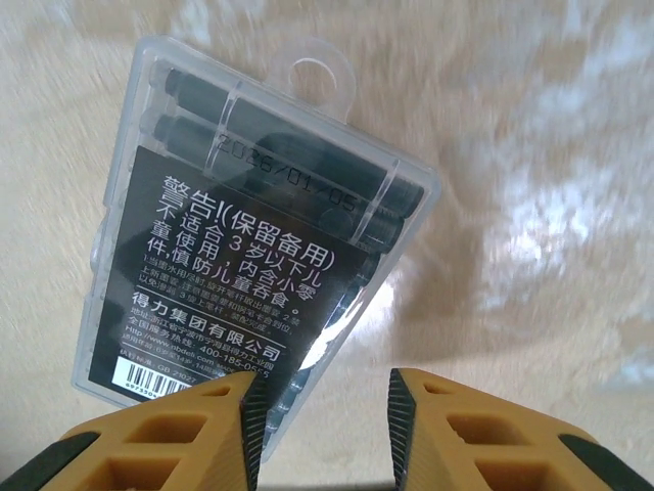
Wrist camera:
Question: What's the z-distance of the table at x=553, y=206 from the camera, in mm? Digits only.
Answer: 76

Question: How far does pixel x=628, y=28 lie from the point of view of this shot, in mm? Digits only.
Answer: 62

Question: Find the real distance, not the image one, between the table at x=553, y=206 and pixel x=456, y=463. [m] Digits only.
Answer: 0.050

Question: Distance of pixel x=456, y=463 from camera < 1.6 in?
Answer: No

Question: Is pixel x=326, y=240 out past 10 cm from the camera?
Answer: No

